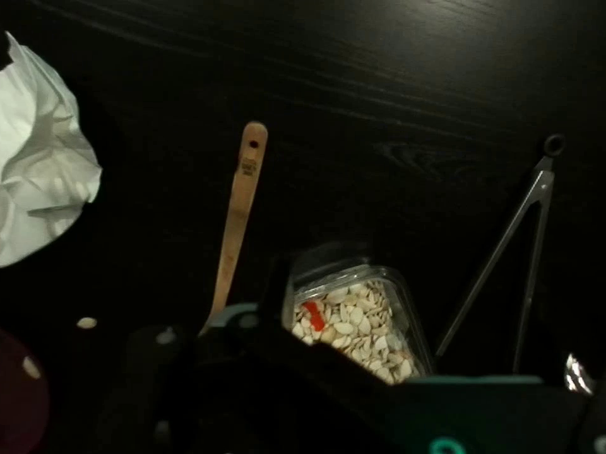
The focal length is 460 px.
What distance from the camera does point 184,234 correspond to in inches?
18.73

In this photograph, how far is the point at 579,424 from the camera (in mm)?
73

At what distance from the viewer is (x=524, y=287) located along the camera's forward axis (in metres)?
0.482

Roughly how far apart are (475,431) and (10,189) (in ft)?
1.496

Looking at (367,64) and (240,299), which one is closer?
(367,64)

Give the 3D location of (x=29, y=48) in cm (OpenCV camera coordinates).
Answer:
(-24.3, -15.9, 42.9)

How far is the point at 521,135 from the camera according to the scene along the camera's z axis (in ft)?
1.487

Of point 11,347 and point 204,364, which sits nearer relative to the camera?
point 204,364

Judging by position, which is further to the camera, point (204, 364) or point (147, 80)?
point (147, 80)

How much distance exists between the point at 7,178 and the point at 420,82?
0.384 meters

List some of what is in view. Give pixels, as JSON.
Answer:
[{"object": "bowl", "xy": [577, 376]}]

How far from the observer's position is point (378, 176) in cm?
46.3

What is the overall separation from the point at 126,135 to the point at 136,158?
23mm

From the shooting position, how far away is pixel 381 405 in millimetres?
78

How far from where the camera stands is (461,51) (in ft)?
1.419

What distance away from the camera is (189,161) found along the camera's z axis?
457 mm

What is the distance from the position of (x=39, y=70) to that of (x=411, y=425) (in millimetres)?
445

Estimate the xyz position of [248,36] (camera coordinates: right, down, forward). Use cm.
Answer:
(-4.9, -17.5, 42.8)
